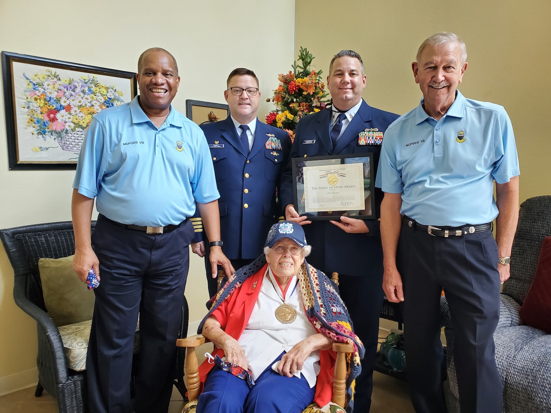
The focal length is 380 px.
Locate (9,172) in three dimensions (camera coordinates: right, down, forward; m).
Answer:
(-1.69, -0.22, 2.38)

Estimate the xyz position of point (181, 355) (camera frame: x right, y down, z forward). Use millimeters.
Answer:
(-572, 910, 2291)

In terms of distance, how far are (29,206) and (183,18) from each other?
193cm

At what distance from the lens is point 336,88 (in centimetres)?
196

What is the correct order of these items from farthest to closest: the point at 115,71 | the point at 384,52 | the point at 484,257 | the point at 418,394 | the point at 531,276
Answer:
the point at 384,52 → the point at 115,71 → the point at 531,276 → the point at 418,394 → the point at 484,257

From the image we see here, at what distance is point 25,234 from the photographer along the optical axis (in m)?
2.28

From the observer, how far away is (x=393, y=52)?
10.7 feet

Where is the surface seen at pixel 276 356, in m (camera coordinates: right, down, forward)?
(0.00, 0.66, 1.64)

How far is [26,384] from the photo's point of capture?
2.53 metres

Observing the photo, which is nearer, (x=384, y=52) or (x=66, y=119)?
(x=66, y=119)

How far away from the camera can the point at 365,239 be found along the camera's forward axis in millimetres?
1951

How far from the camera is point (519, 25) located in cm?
258

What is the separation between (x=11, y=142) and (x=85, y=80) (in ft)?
2.10

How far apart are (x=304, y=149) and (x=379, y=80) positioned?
1.73 metres

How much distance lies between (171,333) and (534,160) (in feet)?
8.53

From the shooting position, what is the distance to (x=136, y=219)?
1.70 metres

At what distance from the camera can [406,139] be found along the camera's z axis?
1.68m

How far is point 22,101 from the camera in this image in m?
2.36

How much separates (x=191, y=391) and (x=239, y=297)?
1.50 feet

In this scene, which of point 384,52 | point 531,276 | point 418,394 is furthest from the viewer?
point 384,52

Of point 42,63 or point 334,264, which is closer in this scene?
point 334,264

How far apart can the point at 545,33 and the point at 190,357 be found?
2.94 meters

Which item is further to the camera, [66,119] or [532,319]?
[66,119]
